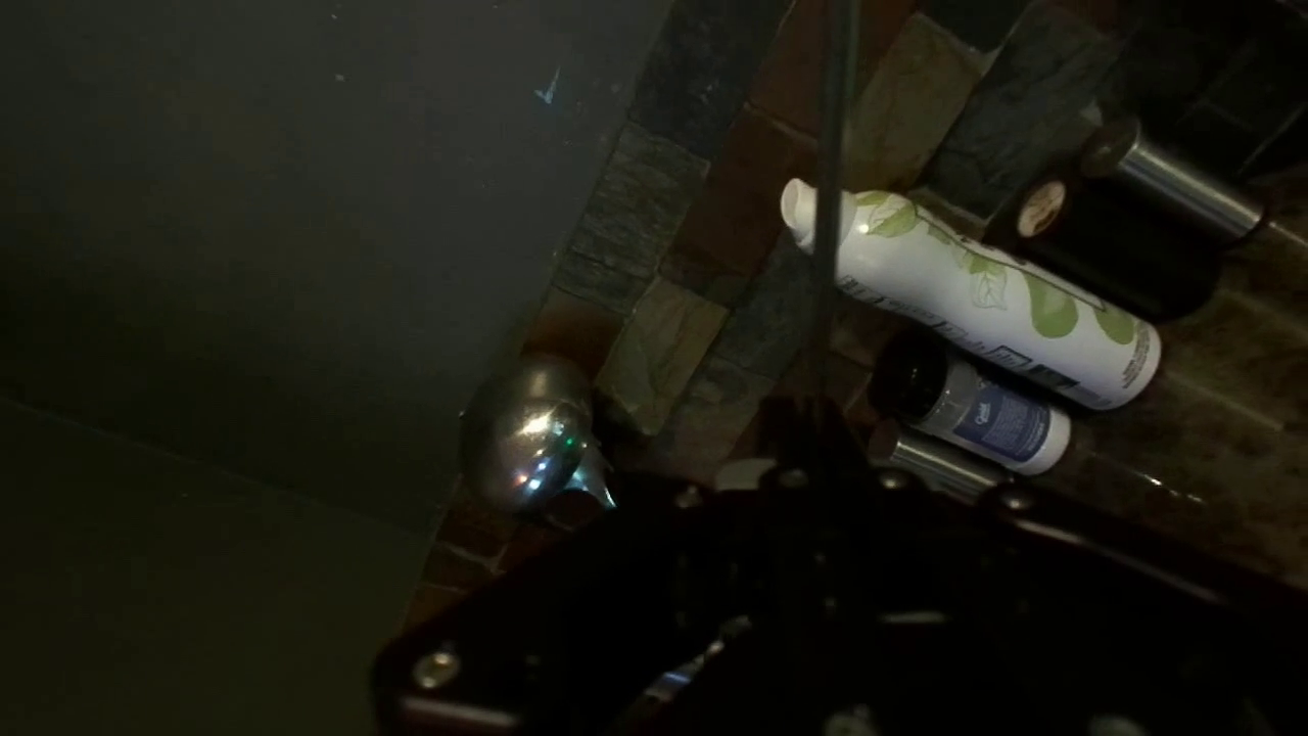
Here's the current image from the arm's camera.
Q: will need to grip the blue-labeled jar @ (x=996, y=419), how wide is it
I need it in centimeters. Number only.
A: 4.1
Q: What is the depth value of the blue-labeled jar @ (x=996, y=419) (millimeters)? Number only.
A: 400
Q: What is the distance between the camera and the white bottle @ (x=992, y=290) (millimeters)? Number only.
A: 355
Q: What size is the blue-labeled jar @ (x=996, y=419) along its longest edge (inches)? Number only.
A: 4.3
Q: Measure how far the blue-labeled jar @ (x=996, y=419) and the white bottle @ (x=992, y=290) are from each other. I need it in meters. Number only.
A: 0.082
